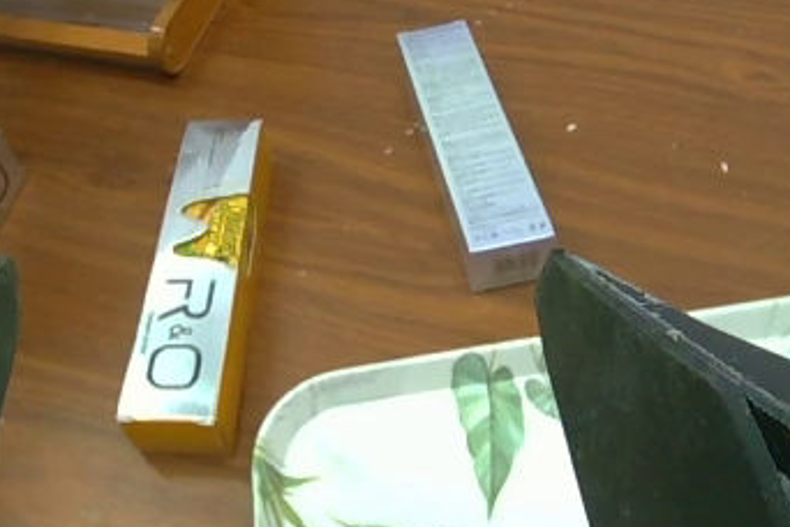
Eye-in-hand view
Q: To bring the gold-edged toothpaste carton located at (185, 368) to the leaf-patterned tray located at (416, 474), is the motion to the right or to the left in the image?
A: right
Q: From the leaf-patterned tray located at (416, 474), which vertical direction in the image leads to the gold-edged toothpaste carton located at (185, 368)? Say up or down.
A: up
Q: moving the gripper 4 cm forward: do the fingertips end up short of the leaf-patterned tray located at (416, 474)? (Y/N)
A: Y
